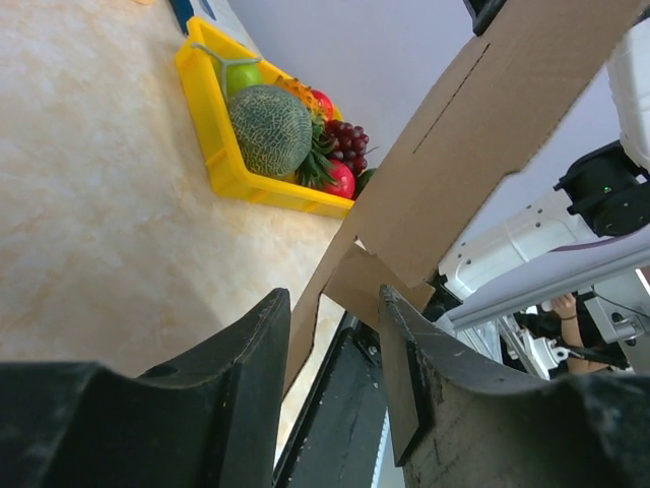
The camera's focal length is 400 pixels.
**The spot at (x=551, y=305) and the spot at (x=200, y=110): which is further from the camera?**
the spot at (x=551, y=305)

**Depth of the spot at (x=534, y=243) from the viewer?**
about 51.0 cm

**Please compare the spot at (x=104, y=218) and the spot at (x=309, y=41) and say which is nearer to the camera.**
the spot at (x=104, y=218)

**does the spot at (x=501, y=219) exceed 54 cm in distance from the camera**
yes

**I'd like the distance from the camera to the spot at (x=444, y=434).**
about 5.6 cm

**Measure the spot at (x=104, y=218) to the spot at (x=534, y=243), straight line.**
about 49.2 cm

